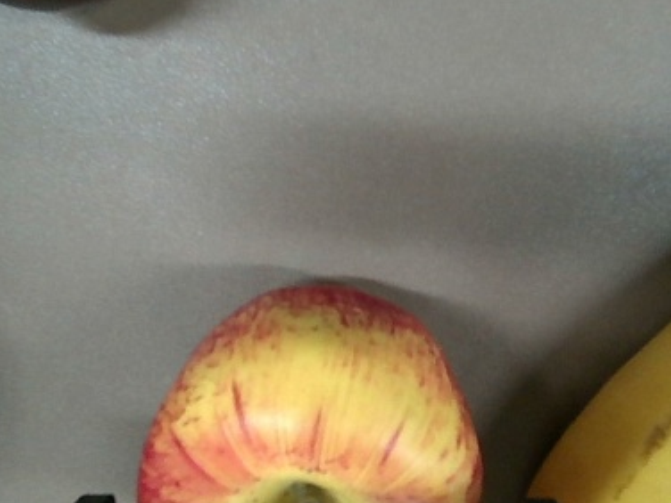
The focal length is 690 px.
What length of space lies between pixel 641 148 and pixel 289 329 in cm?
10.3

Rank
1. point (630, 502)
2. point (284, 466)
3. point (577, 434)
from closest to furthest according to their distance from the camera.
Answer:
point (284, 466) < point (630, 502) < point (577, 434)

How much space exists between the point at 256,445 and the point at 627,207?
4.46 inches

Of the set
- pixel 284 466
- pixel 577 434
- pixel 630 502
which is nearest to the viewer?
pixel 284 466

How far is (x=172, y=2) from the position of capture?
0.174m

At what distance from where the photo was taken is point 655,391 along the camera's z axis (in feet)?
0.510

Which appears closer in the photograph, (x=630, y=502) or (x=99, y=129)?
(x=630, y=502)

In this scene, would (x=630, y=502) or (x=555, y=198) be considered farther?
(x=555, y=198)

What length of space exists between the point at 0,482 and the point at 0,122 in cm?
10.1

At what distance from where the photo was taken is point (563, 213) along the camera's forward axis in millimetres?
177

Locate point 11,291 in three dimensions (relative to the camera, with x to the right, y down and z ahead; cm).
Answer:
(-8.7, 1.1, 18.8)

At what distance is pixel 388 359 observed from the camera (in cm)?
13.1

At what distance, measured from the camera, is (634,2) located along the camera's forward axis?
167 mm

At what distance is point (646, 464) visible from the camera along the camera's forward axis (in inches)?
5.84

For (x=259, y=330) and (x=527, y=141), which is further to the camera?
(x=527, y=141)

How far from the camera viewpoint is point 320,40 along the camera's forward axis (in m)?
0.173

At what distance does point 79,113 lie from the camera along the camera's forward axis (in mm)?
180

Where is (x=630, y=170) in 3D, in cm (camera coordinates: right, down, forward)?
(7.5, -2.1, 17.4)

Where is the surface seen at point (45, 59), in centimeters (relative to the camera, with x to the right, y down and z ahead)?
(-7.3, -4.8, 17.8)

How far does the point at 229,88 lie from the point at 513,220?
0.080 m

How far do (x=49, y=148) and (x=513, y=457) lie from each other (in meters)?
0.149

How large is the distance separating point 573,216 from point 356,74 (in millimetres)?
66

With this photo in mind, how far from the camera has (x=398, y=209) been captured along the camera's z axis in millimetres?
179
